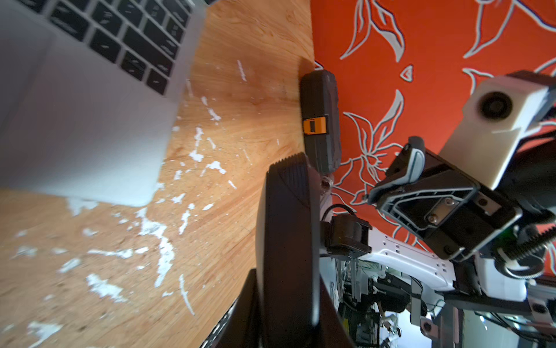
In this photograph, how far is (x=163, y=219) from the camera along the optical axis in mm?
186

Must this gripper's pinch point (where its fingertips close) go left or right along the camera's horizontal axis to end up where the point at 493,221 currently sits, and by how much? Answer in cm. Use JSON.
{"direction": "right", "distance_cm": 17.8}

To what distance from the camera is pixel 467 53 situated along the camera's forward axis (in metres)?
0.50

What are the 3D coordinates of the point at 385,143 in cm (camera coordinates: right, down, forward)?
(34.6, -7.6, 64.8)

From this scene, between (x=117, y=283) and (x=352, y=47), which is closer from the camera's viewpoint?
(x=117, y=283)

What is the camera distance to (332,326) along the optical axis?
0.207 feet

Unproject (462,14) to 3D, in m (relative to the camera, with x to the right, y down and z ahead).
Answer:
(0.459, -0.363, 0.490)

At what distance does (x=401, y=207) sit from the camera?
0.18 m

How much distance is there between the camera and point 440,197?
0.557 feet

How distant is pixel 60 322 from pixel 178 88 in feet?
0.60

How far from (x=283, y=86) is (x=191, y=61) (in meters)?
0.24

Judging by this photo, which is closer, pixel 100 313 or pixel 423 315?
pixel 100 313

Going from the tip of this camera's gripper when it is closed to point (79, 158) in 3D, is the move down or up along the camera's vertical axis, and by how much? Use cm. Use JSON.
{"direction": "up", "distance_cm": 5.7}

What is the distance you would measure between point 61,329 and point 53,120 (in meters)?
0.13

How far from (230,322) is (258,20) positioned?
1.274ft

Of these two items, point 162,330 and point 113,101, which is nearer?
point 113,101

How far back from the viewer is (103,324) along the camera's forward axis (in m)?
0.15

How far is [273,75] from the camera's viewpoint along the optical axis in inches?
14.73

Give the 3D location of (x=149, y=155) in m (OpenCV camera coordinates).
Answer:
(-0.113, -0.011, 0.167)

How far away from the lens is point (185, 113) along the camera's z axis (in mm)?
208

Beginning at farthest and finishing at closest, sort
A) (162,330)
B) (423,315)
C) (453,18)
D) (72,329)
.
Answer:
(423,315) > (453,18) > (162,330) > (72,329)

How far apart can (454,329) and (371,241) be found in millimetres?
383

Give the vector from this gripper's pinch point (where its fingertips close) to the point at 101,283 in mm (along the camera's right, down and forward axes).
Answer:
(-134, 30, 50)

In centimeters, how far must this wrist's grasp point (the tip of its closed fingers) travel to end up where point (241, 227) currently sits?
20.4

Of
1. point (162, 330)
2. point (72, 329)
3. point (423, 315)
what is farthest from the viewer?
point (423, 315)

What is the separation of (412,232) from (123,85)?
27.2 centimetres

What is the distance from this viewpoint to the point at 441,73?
53.8cm
